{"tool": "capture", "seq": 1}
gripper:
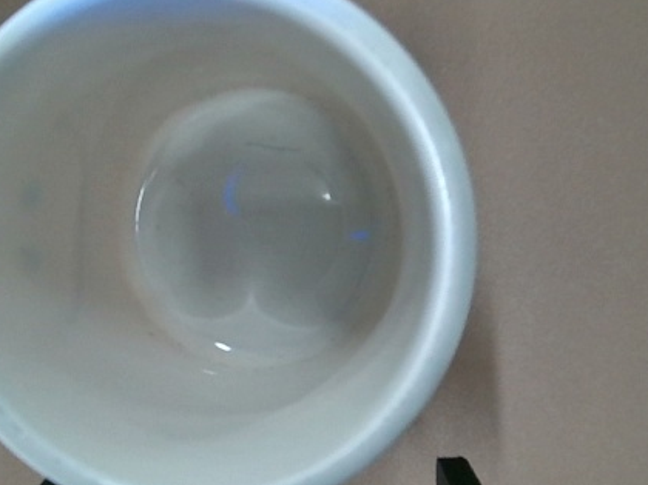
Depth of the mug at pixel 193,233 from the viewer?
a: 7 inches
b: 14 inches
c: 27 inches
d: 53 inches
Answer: a: 7 inches
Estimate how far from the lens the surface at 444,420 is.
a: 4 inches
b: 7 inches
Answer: b: 7 inches
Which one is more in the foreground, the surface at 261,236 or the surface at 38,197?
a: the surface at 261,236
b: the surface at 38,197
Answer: b: the surface at 38,197
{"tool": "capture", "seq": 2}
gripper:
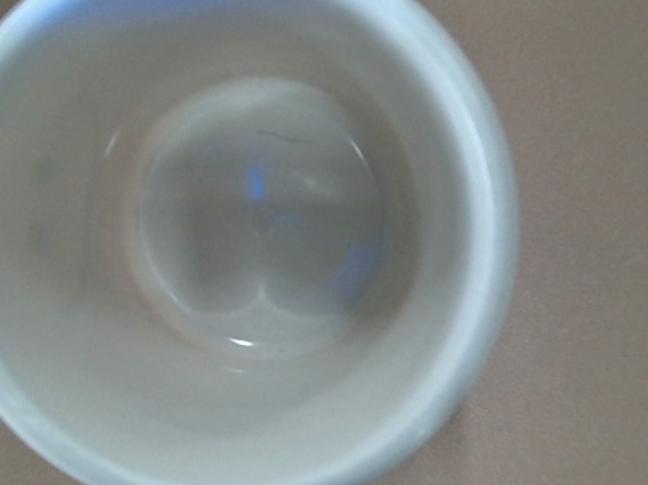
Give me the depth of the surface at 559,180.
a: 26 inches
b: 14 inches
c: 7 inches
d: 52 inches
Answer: c: 7 inches
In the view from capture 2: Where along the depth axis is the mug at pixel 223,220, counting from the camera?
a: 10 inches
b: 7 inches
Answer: b: 7 inches
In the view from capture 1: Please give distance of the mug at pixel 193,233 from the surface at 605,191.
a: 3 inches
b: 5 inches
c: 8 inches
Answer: b: 5 inches
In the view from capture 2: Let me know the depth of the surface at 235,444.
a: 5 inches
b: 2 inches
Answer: a: 5 inches
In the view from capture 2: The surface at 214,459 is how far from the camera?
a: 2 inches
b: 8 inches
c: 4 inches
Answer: c: 4 inches
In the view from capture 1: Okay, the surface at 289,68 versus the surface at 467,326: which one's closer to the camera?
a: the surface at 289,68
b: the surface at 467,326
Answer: a: the surface at 289,68
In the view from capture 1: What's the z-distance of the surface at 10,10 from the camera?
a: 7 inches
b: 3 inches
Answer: a: 7 inches
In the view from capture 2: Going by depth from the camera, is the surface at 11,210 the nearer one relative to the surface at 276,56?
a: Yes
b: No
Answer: a: Yes
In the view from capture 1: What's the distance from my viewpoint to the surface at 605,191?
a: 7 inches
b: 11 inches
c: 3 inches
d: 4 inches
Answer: a: 7 inches
